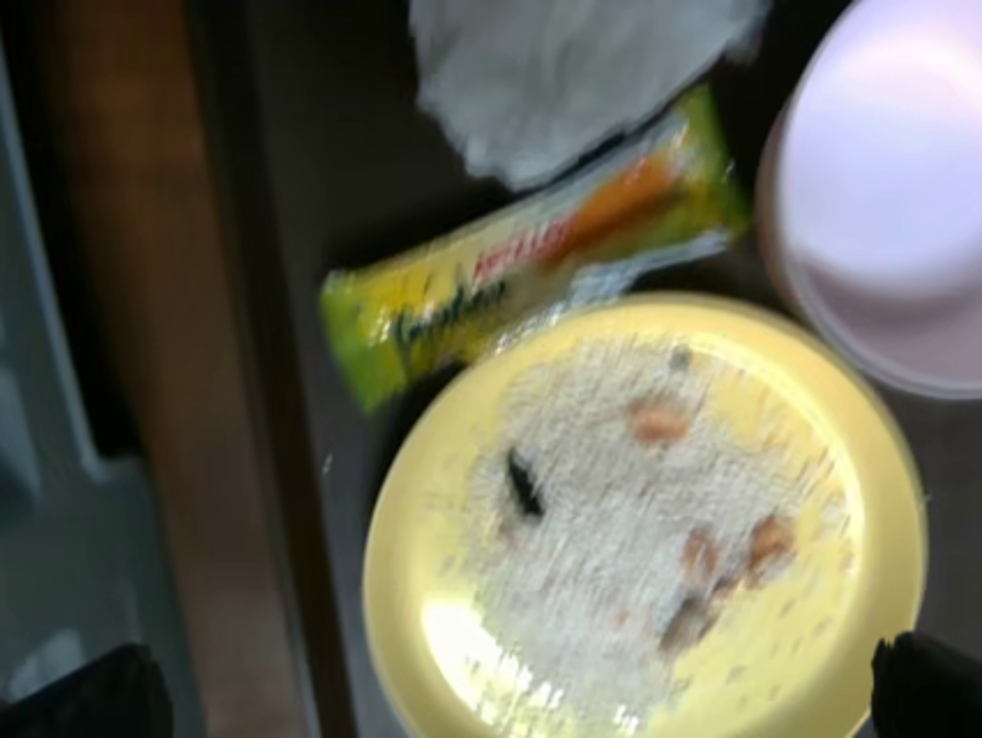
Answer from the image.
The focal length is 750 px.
- I need the distance between the fingertips and the grey dish rack at x=40, y=589. Use cm.
- Looks like 15.2 cm.
